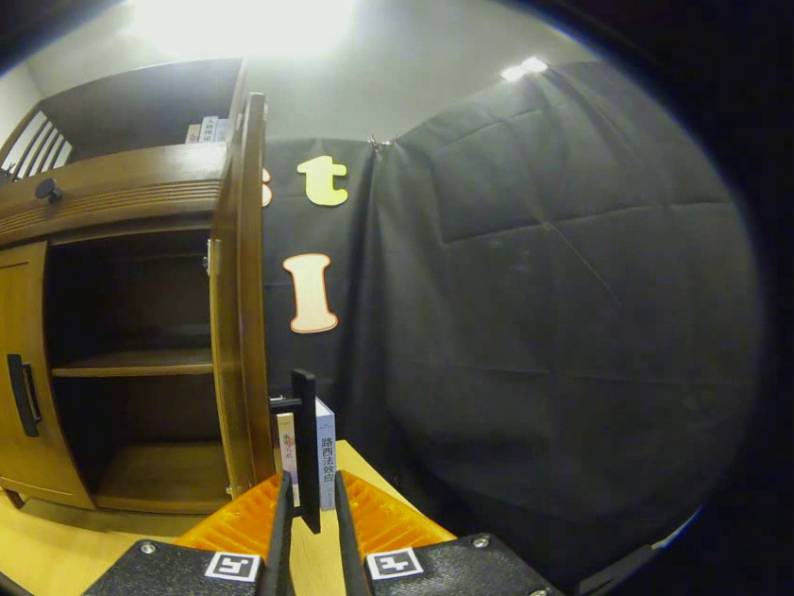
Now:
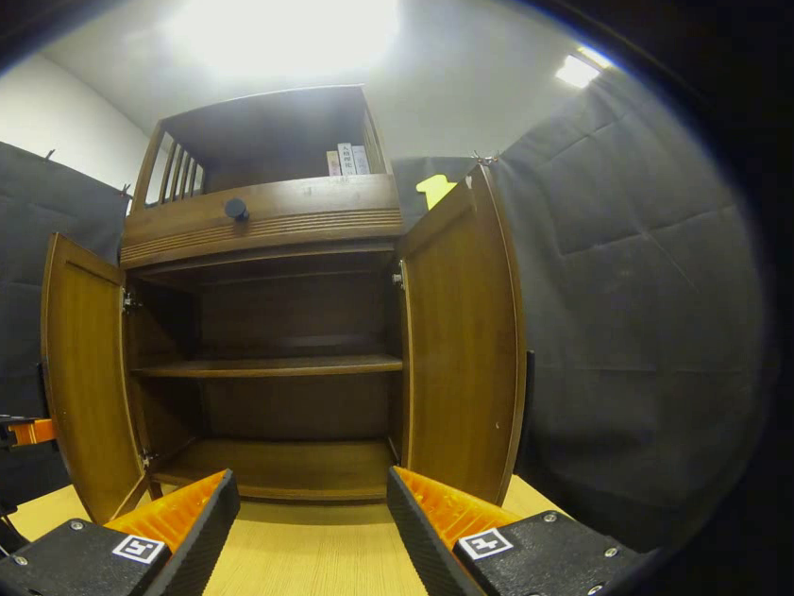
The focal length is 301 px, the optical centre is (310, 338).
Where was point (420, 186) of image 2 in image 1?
[301, 167]
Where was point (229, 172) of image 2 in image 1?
[94, 149]
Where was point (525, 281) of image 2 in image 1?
[400, 270]
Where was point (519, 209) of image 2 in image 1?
[404, 194]
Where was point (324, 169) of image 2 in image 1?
[185, 144]
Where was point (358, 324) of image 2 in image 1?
[198, 315]
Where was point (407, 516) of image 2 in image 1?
on the gripper
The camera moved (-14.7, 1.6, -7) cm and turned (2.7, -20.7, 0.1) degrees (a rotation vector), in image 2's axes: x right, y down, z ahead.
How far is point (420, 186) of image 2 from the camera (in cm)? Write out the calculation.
Same point in image 1: (301, 167)
Lens distortion: too large to triangulate
Depth ~ 112.8 cm
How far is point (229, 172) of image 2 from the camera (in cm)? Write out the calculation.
Same point in image 1: (94, 149)
Lens distortion: too large to triangulate
Depth ~ 87.8 cm
